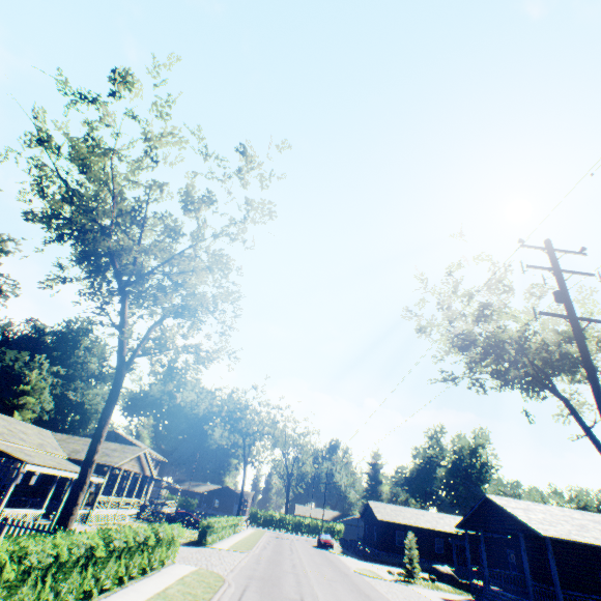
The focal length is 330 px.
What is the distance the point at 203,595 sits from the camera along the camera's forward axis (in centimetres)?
1249

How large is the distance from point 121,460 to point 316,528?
5555 cm

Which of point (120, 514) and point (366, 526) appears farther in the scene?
point (366, 526)

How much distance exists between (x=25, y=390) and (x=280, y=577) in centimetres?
4762

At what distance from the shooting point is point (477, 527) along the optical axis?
1018 inches

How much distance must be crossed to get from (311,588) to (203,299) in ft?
55.6

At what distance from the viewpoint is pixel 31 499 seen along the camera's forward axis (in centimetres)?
2647

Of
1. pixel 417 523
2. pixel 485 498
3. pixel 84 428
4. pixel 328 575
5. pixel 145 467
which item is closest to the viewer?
pixel 328 575

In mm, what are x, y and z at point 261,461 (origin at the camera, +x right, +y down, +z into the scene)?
(-7411, 30374, 61248)

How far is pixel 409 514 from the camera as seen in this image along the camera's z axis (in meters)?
45.6

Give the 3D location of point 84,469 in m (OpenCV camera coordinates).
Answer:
(-10.30, 8.09, 15.31)

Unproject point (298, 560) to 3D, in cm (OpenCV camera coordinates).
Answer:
(-19, 2265, 2825)

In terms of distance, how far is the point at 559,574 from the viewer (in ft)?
77.9

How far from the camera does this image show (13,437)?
930 inches

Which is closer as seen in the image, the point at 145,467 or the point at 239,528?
the point at 145,467

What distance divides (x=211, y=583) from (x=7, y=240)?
48.9 metres

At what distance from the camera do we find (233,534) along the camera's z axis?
134 feet

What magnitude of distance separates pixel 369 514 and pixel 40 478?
139 feet

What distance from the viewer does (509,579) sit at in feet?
84.9

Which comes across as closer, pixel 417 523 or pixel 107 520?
pixel 107 520

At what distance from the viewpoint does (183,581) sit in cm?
1390

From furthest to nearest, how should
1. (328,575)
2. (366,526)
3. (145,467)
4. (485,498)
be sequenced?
(366,526) → (145,467) → (485,498) → (328,575)

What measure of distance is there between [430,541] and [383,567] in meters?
11.1
